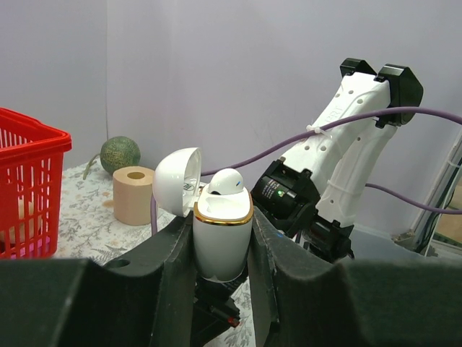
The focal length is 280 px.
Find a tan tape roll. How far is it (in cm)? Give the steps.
Pixel: (132, 181)
Edges: (133, 166), (133, 225)
Apparent size = 225 - 166 = 59 px
Physical size ≈ 14.1 cm
Distance = focal length * physical size / apparent size = 280 * 14.1 / 59 = 66.9 cm
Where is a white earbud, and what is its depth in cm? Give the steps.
Pixel: (227, 182)
Edges: (210, 181), (242, 181)
Apparent size = 242 - 210 = 32 px
Physical size ≈ 1.5 cm
Distance = focal length * physical size / apparent size = 280 * 1.5 / 32 = 13.1 cm
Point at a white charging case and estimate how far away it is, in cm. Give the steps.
Pixel: (221, 220)
Edges: (175, 151), (244, 266)
Apparent size = sqrt((244 - 175)^2 + (266 - 151)^2) = 134 px
Physical size ≈ 5.6 cm
Distance = focal length * physical size / apparent size = 280 * 5.6 / 134 = 11.7 cm
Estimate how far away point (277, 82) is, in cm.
76.7
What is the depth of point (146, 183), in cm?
63.7
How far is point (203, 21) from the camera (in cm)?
77.9
